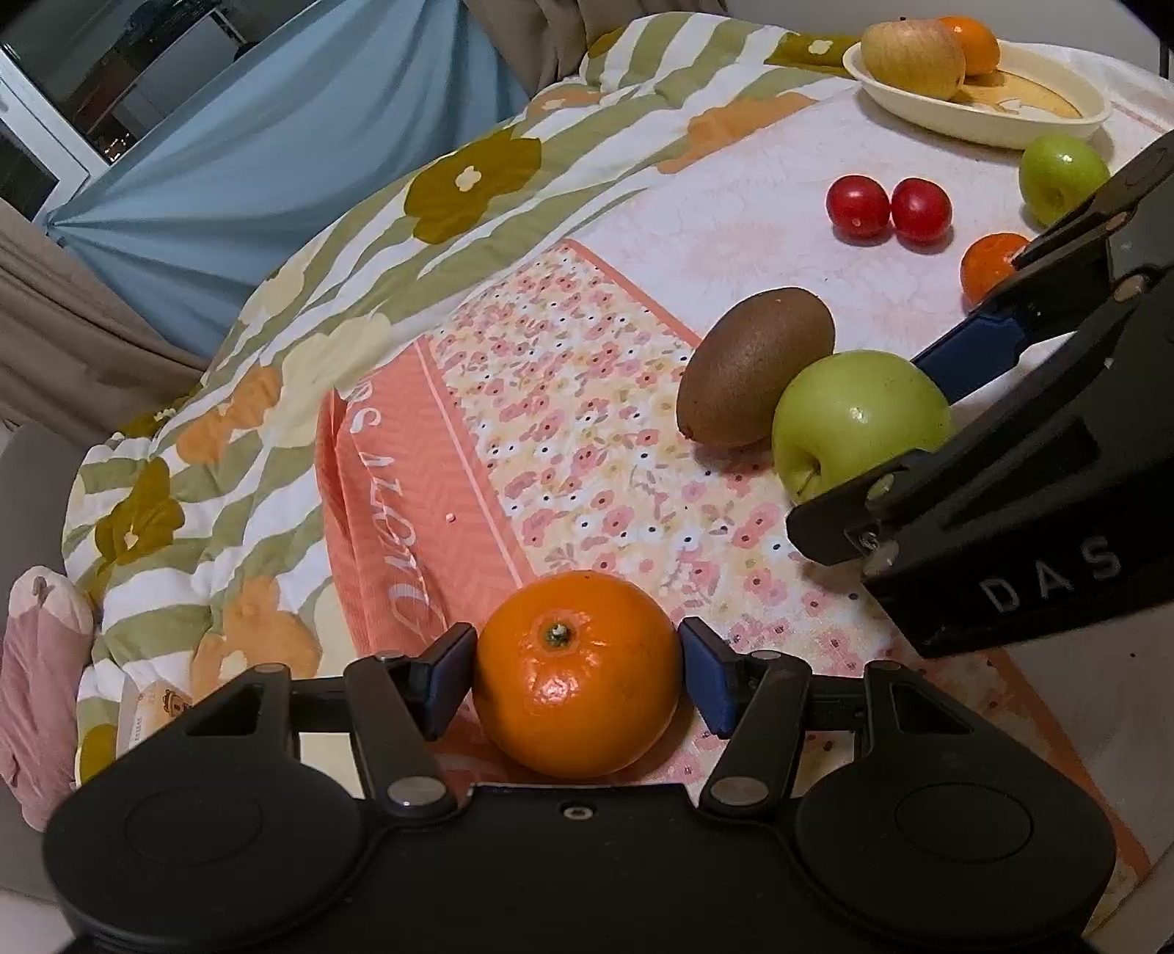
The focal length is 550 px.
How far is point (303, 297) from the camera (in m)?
0.909
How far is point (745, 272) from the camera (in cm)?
22.5
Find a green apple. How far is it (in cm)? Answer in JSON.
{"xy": [850, 412], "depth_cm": 12.4}
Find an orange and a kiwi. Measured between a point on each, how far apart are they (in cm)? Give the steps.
Orange: pixel (577, 677), depth ≈ 12.1 cm
Kiwi: pixel (735, 379), depth ≈ 15.5 cm
Offset across the image ≈ 9.1 cm
Depth offset = 15.5 − 12.1 = 3.4 cm
Distance = √(offset across the image² + depth offset²) = √(9.1² + 3.4²) = 9.7 cm
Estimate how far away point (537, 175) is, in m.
0.709
